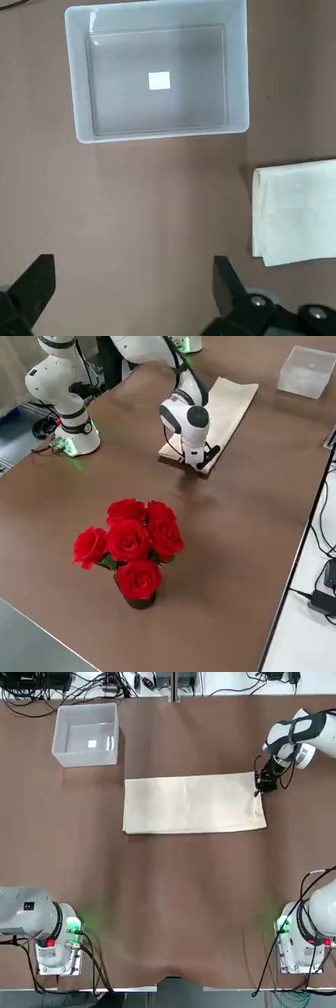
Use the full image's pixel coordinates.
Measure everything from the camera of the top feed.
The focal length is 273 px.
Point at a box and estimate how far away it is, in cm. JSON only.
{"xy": [75, 84], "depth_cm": 51.2}
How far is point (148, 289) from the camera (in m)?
0.648
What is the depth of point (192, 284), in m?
0.647
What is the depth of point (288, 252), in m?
0.623
